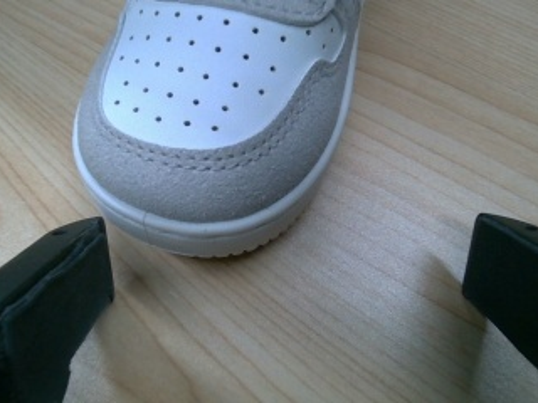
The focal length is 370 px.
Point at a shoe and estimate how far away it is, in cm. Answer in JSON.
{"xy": [210, 113], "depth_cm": 8.4}
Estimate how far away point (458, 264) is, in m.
0.11
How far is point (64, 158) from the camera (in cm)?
12.2
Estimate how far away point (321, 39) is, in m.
0.09
